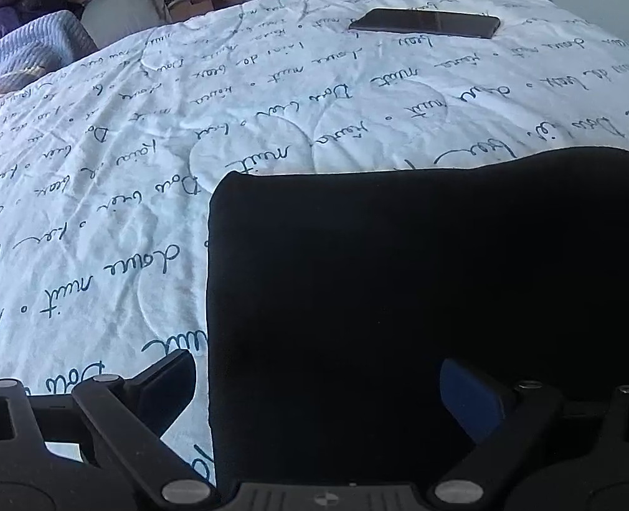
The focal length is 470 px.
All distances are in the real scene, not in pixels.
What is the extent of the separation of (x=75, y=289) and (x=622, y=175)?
0.981 feet

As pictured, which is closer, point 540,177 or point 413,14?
point 540,177

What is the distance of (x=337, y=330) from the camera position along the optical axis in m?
0.174

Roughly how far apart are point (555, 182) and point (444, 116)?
12.2cm

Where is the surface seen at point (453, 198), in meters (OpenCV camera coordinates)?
(0.063, -0.026, 0.202)

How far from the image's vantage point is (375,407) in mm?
151

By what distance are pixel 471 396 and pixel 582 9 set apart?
0.921 m

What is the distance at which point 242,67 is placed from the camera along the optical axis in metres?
0.427

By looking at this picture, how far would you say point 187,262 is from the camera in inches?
9.53

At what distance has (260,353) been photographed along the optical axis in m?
0.174

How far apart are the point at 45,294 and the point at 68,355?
5.6cm

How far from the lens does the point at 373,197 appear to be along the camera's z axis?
0.214m

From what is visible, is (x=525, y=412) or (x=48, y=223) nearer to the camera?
(x=525, y=412)

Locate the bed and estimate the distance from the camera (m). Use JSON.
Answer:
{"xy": [81, 217], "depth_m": 0.287}

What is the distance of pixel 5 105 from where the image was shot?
0.525 meters

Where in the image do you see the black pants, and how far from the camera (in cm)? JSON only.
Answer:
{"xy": [486, 304], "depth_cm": 16.9}

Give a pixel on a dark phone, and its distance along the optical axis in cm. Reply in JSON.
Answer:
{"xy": [424, 22], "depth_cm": 45.0}

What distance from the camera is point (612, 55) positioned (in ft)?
1.116

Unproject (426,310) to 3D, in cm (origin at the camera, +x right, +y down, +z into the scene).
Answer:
(4.3, 2.1, 17.2)
